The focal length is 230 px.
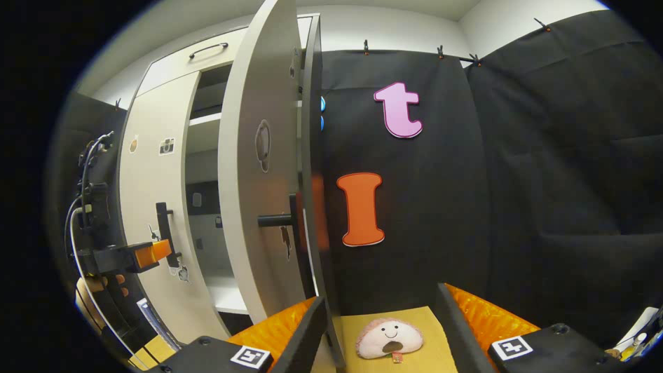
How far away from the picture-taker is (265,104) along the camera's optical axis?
0.10 metres

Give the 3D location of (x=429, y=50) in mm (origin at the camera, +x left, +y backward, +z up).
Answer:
(-234, -453, 419)

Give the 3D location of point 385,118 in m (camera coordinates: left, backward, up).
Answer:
(-0.091, -0.377, 0.140)

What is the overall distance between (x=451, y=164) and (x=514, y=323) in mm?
358

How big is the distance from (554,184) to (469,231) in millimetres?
191

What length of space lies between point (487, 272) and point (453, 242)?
4.56 inches

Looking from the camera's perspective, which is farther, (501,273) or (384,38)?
(384,38)

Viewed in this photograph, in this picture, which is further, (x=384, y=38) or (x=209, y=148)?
(x=384, y=38)

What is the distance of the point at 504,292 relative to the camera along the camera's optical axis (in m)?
0.29

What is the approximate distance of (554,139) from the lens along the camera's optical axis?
0.20 m

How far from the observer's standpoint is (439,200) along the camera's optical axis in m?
0.37

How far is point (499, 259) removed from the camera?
318 mm

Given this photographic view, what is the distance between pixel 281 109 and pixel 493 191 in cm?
39.1

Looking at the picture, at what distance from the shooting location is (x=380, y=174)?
1.238 ft

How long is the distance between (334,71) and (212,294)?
447mm

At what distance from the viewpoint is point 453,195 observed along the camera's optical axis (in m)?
0.36

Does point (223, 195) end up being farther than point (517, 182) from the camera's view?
No

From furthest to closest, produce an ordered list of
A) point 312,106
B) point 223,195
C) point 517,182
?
1. point 517,182
2. point 312,106
3. point 223,195

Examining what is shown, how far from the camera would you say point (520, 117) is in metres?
0.26

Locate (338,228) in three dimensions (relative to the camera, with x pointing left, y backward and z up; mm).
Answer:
(-11, -373, -79)

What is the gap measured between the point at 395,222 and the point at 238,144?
13.71 inches

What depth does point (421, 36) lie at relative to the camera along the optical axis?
47.0cm

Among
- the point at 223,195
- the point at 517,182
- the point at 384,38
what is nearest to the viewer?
the point at 223,195
